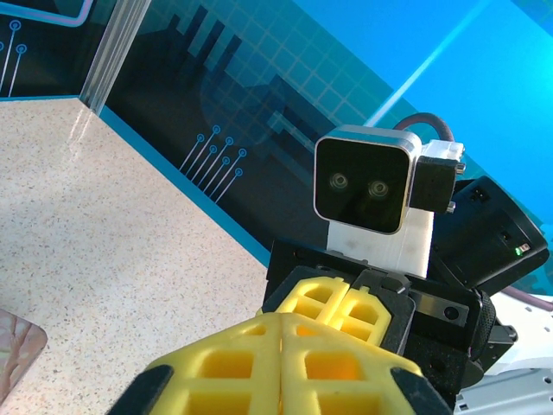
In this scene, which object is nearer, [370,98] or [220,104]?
[370,98]

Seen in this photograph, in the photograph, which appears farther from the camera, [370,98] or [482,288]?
[370,98]

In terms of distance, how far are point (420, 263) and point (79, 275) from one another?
1.417ft

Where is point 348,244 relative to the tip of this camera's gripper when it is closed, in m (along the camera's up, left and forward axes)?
(0.015, -0.037, 0.083)

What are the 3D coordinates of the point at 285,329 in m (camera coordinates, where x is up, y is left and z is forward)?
(-0.028, -0.002, 0.077)

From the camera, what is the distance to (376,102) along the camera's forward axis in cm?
59.1

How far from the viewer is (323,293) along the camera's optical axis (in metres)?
0.138

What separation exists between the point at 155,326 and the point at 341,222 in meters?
0.382

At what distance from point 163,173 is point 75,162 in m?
0.180

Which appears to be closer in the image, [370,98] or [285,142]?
[370,98]

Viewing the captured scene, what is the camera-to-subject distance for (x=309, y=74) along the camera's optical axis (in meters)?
0.614

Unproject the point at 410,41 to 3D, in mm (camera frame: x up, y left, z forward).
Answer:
(270, -219, 543)

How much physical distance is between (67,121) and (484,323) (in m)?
0.723

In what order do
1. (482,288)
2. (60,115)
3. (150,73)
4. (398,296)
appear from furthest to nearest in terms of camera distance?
(150,73), (60,115), (482,288), (398,296)

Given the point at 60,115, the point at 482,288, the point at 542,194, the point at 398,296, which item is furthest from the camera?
the point at 60,115

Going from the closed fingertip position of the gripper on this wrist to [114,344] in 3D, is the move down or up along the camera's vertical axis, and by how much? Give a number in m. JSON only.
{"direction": "down", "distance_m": 0.132}

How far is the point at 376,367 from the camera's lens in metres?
0.062

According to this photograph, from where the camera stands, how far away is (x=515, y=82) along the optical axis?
515 mm

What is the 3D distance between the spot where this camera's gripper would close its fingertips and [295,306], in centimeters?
3.7

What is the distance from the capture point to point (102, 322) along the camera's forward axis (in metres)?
0.413

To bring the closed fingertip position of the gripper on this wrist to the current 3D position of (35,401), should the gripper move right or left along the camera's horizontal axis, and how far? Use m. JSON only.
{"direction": "left", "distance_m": 0.234}

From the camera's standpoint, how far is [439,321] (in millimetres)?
150

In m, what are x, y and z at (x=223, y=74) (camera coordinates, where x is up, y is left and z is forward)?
(0.263, 0.106, 0.667)

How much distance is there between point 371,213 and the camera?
0.153 meters

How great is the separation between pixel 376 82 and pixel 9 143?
0.601 m

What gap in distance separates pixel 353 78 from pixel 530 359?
479 millimetres

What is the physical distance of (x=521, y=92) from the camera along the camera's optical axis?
517 mm
